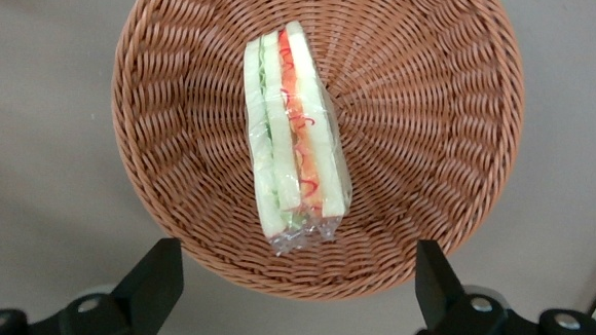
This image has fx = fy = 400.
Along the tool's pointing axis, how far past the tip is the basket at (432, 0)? Still 15.0 cm.
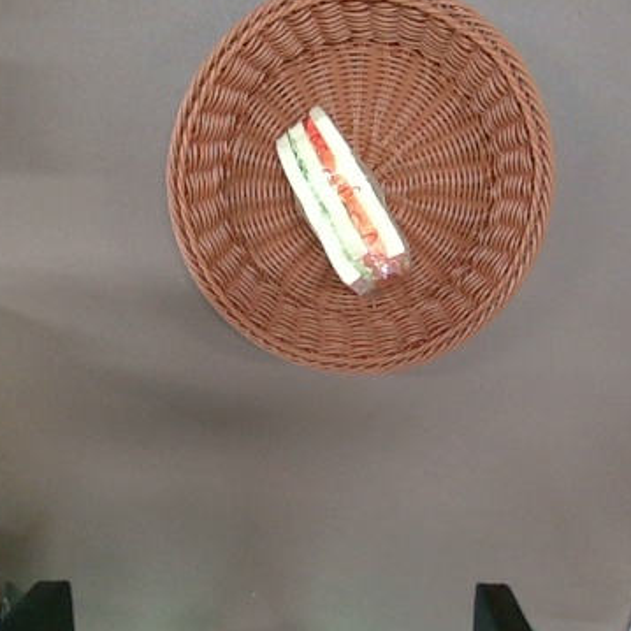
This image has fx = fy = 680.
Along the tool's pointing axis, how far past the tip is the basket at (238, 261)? Still 42.4 cm.
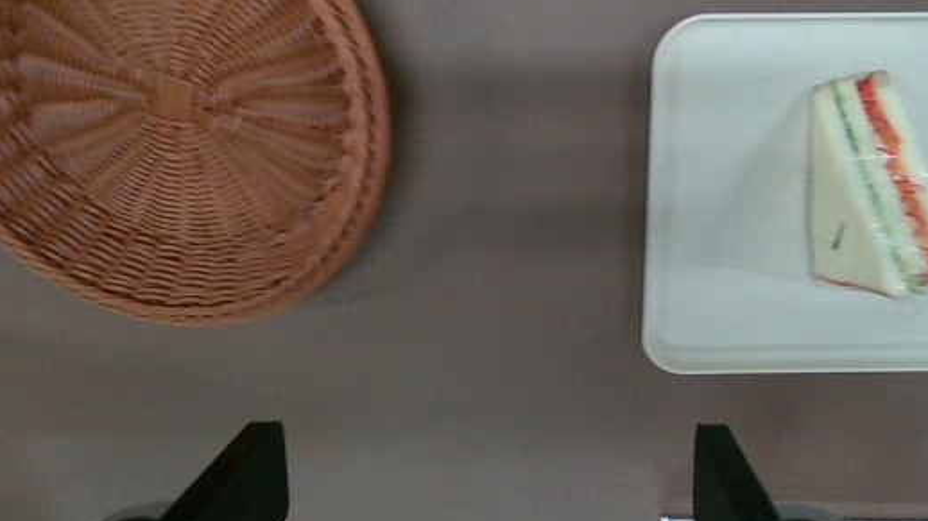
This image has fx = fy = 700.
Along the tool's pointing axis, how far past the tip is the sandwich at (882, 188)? Still 25.8 cm.
